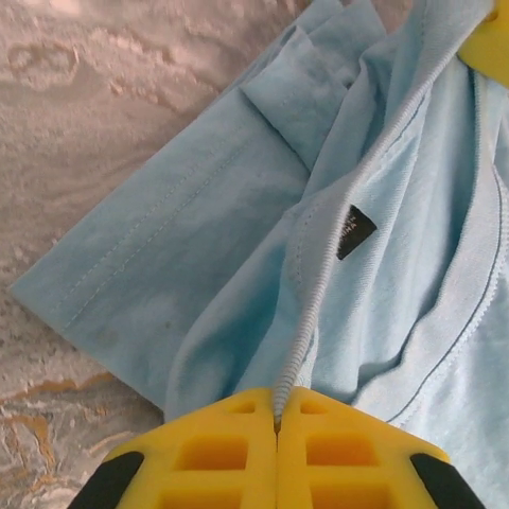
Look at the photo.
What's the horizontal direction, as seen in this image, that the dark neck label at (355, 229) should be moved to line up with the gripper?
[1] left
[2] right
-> 1
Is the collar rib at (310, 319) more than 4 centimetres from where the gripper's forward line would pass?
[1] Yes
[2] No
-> 2
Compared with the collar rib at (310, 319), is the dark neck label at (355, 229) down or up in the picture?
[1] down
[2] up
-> 2
